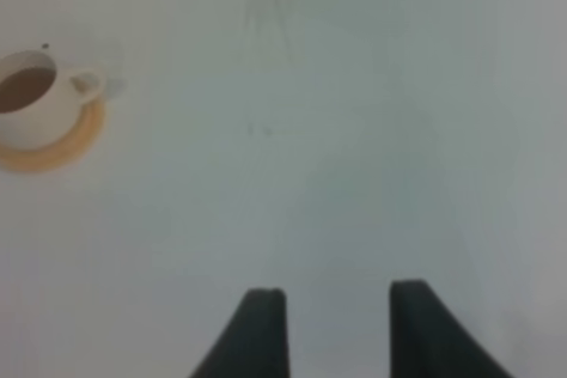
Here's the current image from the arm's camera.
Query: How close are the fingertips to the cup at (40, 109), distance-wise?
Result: 37.0 centimeters
